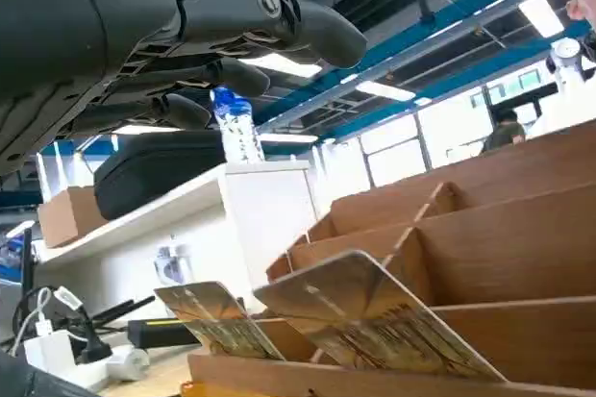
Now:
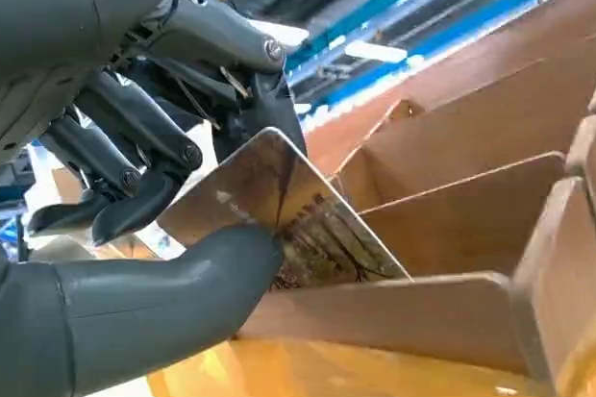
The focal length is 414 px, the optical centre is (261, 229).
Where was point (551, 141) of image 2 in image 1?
out of view
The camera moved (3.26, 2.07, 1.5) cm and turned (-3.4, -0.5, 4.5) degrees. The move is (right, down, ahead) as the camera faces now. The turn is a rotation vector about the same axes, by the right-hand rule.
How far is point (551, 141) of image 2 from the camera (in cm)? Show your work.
In image 1: out of view, so can't triangulate
Depth ≈ 15.2 cm
